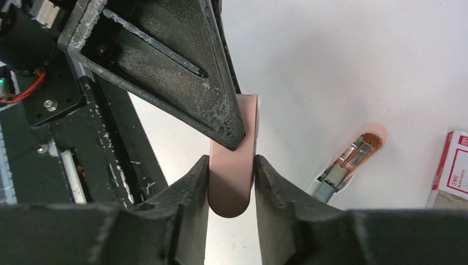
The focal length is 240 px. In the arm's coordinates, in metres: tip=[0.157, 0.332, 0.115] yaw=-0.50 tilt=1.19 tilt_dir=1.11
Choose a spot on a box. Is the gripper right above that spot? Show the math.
Box: at (449, 193)
Going straight down, the gripper lands at: (233, 160)
Offset right in the image ≈ 0.198 m
Offset up in the image ≈ -0.017 m
Image right, in the arm's axes = (cos(yaw), sin(yaw)) = (cos(-0.50), sin(-0.50)) = (0.878, -0.479)
Image up, in the arm's axes = (-sin(yaw), cos(yaw)) = (0.479, 0.878)
Move = offset right × image right + offset up × image up = 0.198 × (0.878, -0.479) + (-0.017) × (0.479, 0.878) = (0.166, -0.110) m
Goal = tip + move = (0.157, 0.332) + (0.166, -0.110) = (0.323, 0.222) m
Distance to move = √(0.166² + (-0.110)²) = 0.199 m
Lined up (within 0.02 m)? 0.199 ≥ 0.02, so no
